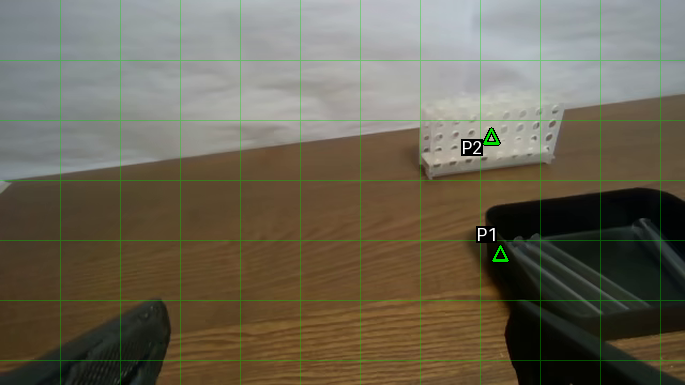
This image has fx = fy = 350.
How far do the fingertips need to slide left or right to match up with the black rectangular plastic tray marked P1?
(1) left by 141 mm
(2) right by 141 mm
(2) right by 141 mm
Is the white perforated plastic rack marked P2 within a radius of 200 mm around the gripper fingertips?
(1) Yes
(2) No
(2) No
